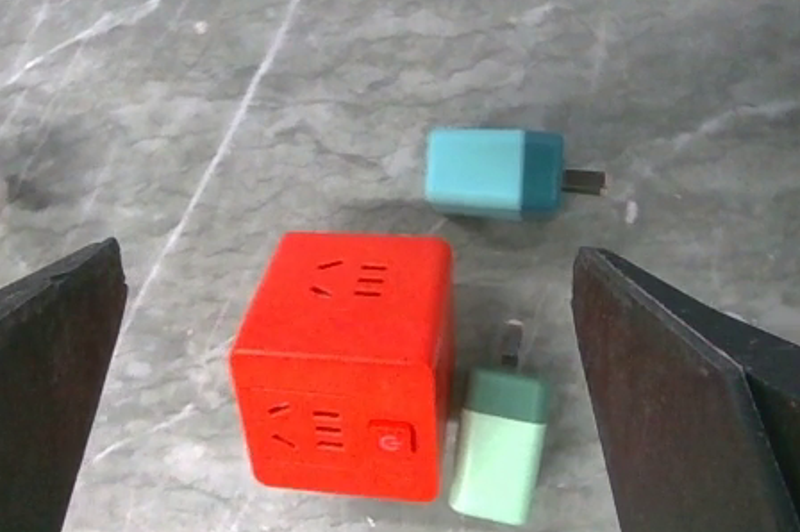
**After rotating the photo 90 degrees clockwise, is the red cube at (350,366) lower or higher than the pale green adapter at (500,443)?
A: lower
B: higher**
B

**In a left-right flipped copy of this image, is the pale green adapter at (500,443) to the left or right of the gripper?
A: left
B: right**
A

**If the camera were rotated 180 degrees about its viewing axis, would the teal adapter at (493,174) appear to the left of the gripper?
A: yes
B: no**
A

